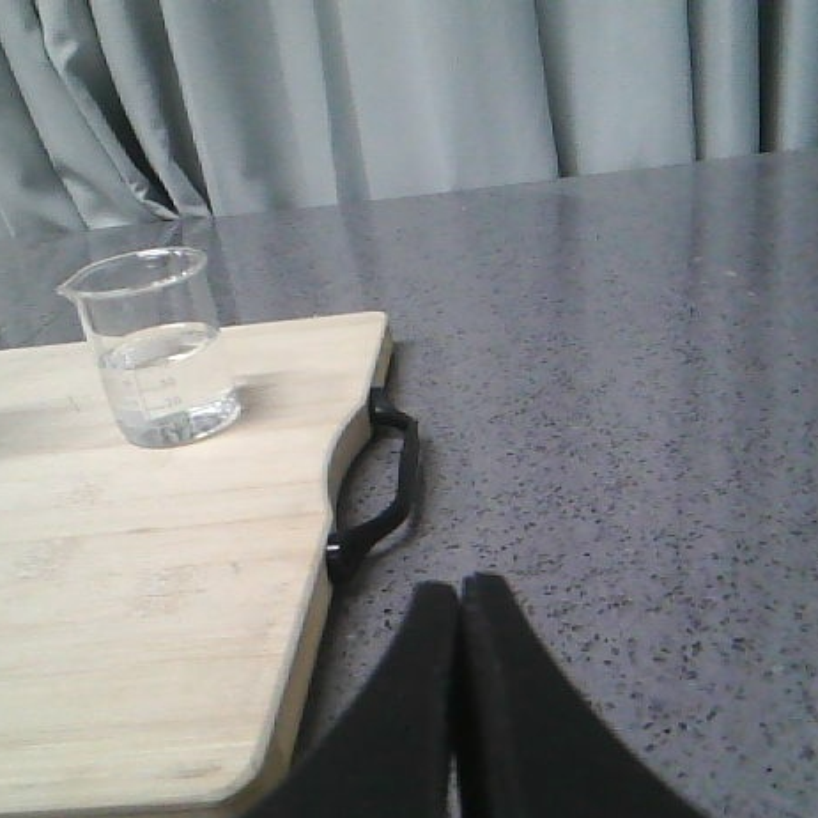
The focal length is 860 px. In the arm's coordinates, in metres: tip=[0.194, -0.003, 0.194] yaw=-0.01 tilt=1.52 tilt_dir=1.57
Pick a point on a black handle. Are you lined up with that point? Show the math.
Black handle: at (383, 487)
Going straight down, the gripper lands: below the picture
Error right in the picture ≈ -0.042 m
Error up in the picture ≈ 0.180 m
Picture right, in the arm's axes = (cos(yaw), sin(yaw)) = (cos(-0.01), sin(-0.01)) = (1.000, -0.010)
Picture up, in the arm's axes = (-sin(yaw), cos(yaw)) = (0.010, 1.000)
Move = error right × picture right + error up × picture up = -0.042 × (1.000, -0.010) + 0.180 × (0.010, 1.000) = (-0.040, 0.180) m
New position = tip + move = (0.194, -0.003) + (-0.040, 0.180) = (0.154, 0.177) m
Distance to move = √((-0.040)² + 0.180²) = 0.184 m
Lined up (within 0.02 m)? 0.184 ≥ 0.02, so no
